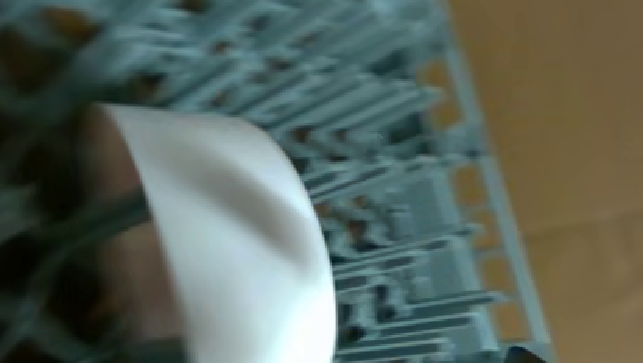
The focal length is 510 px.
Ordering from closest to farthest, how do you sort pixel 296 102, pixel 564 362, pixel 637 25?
pixel 296 102
pixel 637 25
pixel 564 362

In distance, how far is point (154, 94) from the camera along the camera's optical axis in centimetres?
27.4

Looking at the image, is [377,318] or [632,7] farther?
[632,7]

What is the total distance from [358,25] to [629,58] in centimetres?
27.2

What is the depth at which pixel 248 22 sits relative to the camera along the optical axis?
1.124ft

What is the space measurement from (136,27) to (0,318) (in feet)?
0.531

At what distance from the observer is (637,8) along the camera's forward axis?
0.490 m

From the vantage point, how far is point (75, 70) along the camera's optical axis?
24.0cm

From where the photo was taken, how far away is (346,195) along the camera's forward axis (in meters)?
0.391

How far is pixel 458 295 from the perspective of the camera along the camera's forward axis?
433 millimetres

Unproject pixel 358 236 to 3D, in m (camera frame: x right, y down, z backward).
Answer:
(0.029, 0.042, -0.389)

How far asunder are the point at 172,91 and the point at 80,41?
5.4 cm

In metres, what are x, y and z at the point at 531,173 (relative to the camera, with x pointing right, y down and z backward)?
(0.228, -0.008, -0.554)

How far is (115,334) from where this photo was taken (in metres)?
0.214

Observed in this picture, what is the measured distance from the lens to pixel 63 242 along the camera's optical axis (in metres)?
0.210

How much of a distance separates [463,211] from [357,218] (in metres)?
0.104

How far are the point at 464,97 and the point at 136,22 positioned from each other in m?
0.277

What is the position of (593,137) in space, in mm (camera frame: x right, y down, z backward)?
(276, -44, -518)

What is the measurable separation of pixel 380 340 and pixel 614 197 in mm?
307

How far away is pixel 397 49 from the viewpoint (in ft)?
1.520

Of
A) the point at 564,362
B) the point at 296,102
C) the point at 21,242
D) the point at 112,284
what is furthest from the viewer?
the point at 564,362

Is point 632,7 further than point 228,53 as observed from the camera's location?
Yes

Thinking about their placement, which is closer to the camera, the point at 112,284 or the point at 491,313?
the point at 112,284
